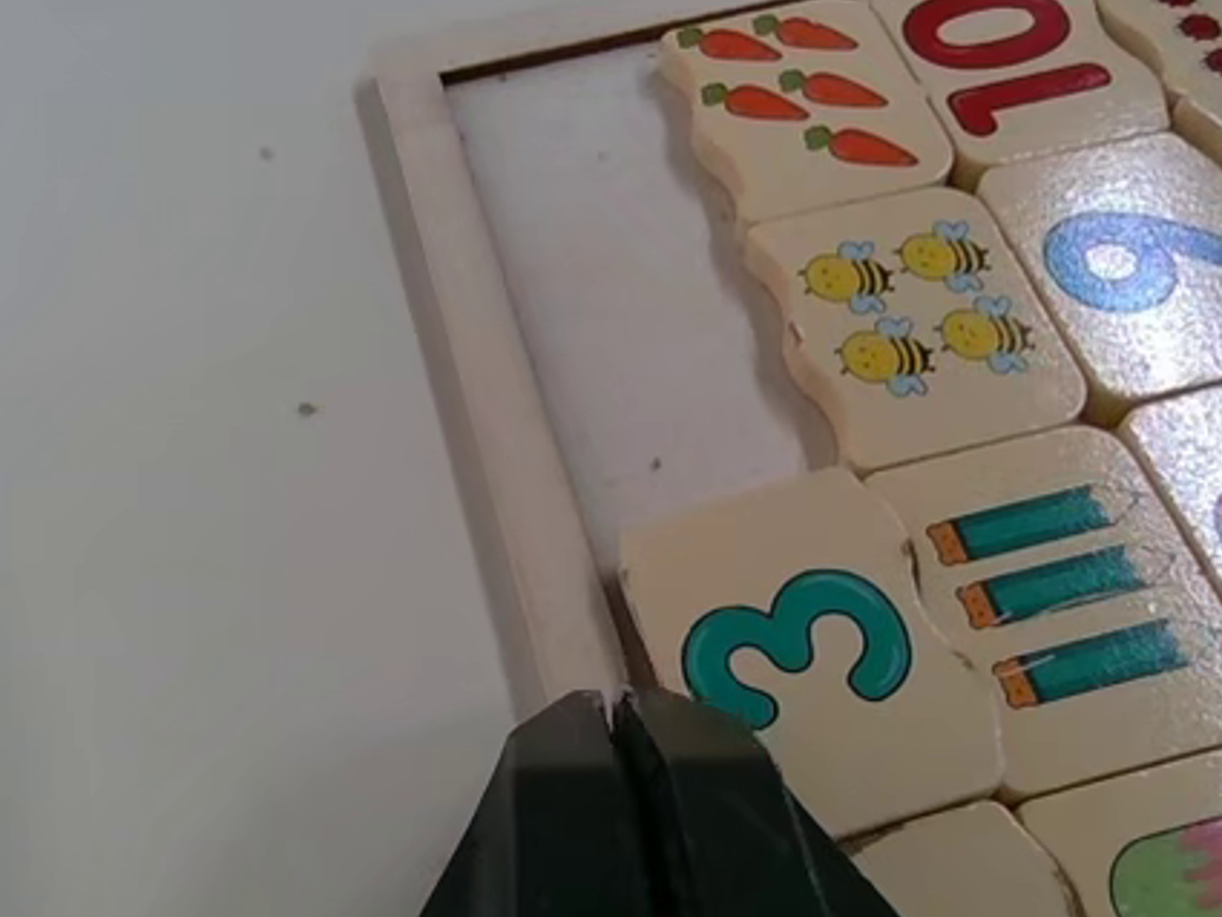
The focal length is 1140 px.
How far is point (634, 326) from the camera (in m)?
0.13
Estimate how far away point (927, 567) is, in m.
0.11
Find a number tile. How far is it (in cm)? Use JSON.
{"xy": [777, 607], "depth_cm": 10.9}
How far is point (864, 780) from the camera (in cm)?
10.1
